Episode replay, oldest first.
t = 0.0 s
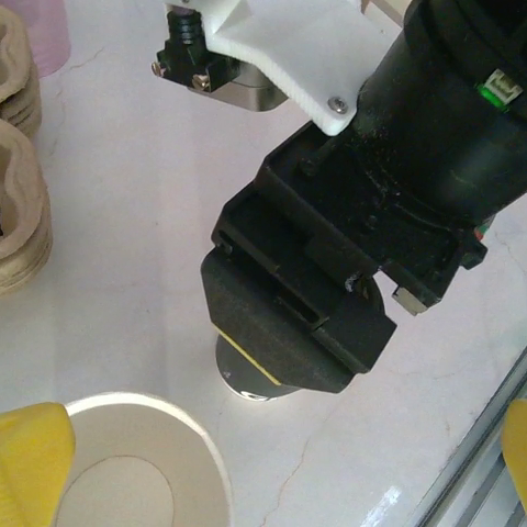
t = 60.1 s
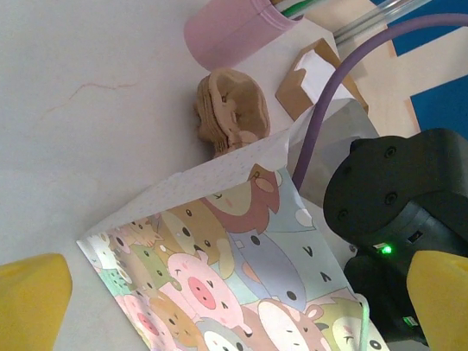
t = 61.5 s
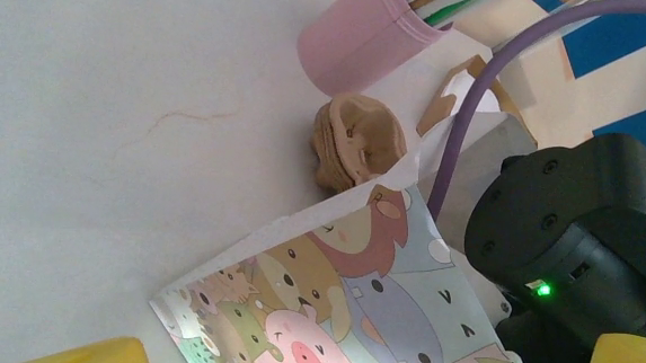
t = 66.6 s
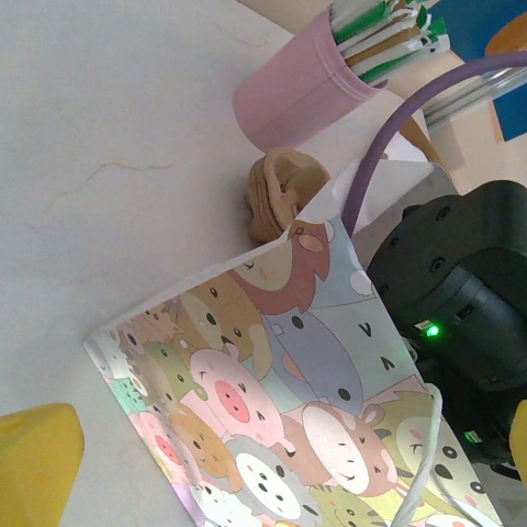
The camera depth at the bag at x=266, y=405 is 21.8 cm.
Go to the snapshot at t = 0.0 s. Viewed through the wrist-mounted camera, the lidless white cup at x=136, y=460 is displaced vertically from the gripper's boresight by 13.7 cm down.
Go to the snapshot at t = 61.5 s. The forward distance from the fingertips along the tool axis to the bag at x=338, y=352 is 9.2 cm.
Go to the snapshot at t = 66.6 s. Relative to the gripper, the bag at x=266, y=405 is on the left.
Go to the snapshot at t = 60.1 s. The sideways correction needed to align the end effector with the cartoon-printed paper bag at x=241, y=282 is 0.3 cm right.
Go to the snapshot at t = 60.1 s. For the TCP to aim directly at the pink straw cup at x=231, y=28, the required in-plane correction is 0.6 cm left and 1.1 cm up.
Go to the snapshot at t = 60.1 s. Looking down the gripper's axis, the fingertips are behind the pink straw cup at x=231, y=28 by 42.4 cm.
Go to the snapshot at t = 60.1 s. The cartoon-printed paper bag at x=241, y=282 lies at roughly 20.3 cm from the camera.
